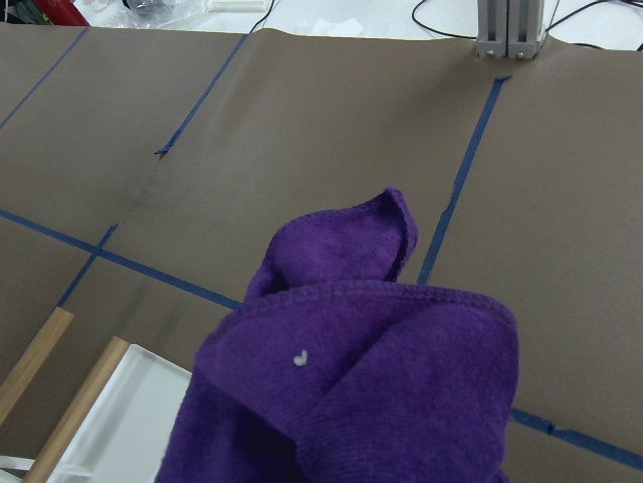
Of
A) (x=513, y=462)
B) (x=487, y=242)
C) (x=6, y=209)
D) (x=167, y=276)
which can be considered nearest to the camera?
(x=513, y=462)

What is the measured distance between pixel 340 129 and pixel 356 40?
0.525 feet

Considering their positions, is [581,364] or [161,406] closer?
[581,364]

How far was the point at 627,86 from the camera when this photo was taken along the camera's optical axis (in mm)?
466

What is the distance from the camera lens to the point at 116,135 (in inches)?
27.45

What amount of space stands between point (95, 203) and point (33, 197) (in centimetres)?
12.7

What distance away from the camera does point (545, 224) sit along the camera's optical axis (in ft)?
1.382

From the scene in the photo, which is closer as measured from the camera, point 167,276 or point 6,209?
point 167,276

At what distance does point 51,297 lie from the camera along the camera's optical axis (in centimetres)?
56.9

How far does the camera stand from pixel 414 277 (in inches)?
17.16

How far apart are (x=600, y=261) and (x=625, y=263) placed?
1.8 centimetres

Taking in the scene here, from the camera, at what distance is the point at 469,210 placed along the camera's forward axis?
452mm

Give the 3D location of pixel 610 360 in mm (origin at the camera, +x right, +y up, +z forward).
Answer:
(219, -92, 352)

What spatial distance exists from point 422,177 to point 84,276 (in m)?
0.419

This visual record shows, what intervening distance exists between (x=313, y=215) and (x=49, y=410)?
0.441m

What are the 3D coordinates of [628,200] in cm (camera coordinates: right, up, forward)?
(27.0, 3.5, 40.9)

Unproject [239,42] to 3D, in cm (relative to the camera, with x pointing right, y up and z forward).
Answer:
(-12.9, 30.5, 71.9)

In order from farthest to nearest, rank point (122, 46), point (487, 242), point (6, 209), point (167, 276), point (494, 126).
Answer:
point (122, 46), point (6, 209), point (167, 276), point (494, 126), point (487, 242)

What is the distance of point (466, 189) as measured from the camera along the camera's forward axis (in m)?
0.464

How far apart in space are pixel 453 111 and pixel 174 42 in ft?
1.667

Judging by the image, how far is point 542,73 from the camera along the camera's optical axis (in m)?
0.506

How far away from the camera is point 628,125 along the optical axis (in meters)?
0.445
